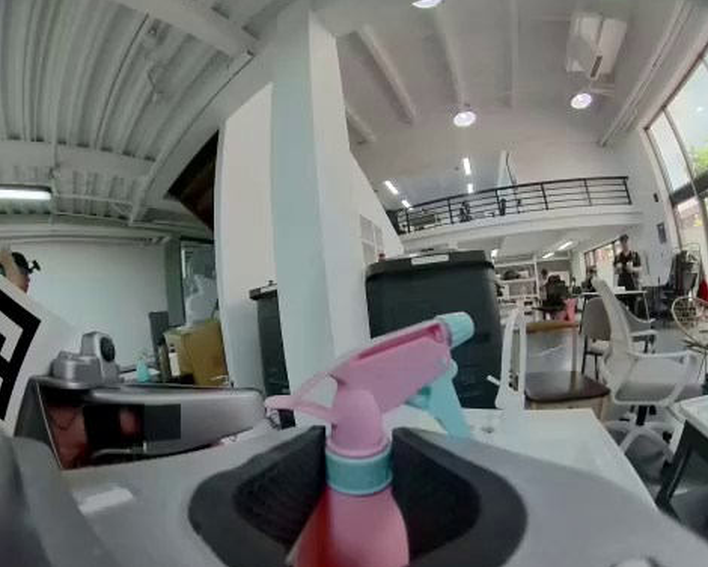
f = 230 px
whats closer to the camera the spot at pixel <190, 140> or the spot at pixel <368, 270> The closer one is the spot at pixel <368, 270>.
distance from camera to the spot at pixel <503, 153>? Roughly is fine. Its depth is about 4.9m.
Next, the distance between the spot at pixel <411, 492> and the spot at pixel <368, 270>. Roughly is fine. 0.8m or so.
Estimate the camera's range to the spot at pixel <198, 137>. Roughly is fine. The spot at pixel <198, 137> sits about 1.5m away.
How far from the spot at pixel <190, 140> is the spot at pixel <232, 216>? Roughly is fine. Roughly 0.9m.
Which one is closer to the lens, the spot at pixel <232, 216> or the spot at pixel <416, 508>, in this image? The spot at pixel <416, 508>, I think.
